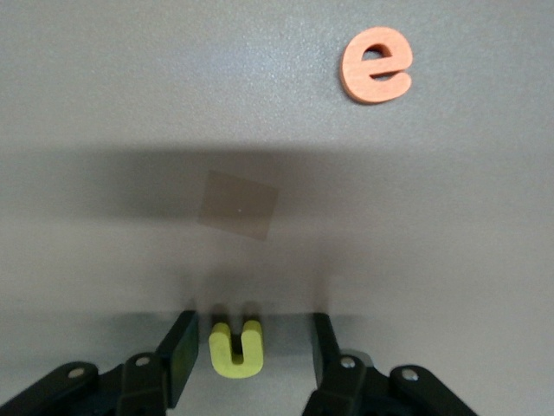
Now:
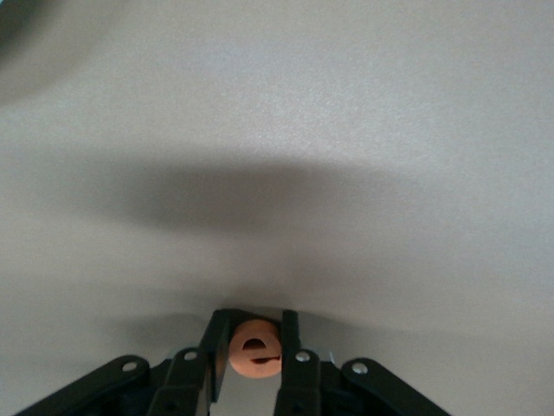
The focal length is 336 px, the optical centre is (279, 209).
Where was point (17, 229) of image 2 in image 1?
out of view
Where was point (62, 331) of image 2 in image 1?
[113, 100]
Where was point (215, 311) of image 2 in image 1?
on the gripper
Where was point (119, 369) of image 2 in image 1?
on the gripper
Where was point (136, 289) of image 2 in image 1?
[196, 22]
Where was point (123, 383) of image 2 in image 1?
on the gripper
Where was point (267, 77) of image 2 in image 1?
out of view
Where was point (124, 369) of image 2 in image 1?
on the gripper
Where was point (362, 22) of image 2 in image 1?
out of view
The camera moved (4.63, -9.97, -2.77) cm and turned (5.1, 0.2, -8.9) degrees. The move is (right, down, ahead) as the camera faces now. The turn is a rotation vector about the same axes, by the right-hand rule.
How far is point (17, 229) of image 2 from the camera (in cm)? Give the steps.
Match in image 1: out of view, so can't triangulate
Depth by eye ~ 15.4 cm
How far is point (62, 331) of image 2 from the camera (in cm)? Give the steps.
Match in image 1: (113, 100)
Lens distortion: small
Without the rotation = (113, 100) rotated by (-5.1, -0.2, 8.9) degrees = (132, 108)
Disparity in y = 108 - 331 = -223 px
Pixels from centre = 108 - 209 = -101 px
Depth = (focal length * move down - pixels from centre * move ahead) / disparity = (336 * (-9.97) - (-101) * (-2.77)) / (-223) = (-3349.92 - 279.77) / (-223) = -3629.69 / (-223) = 16.3 cm
